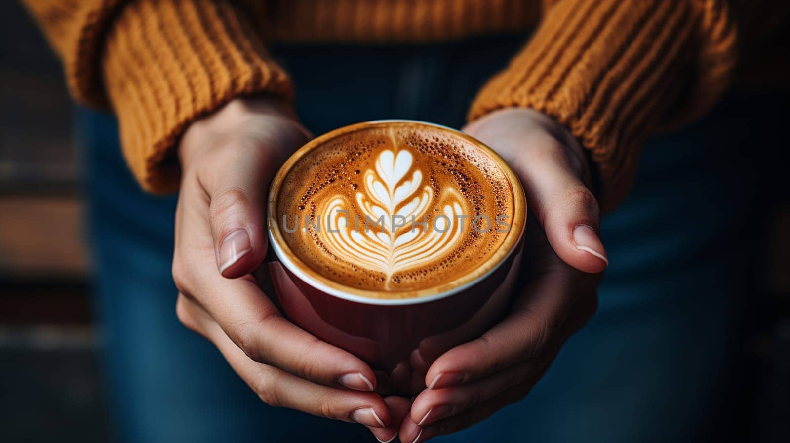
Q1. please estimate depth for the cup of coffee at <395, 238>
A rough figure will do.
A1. About 37 cm

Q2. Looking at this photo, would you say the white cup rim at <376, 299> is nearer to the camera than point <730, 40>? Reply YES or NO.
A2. YES

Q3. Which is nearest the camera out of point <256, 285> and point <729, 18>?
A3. Point <256, 285>

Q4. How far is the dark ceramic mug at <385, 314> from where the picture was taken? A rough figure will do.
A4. About 33 cm

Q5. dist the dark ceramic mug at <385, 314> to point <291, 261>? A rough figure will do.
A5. About 4 cm

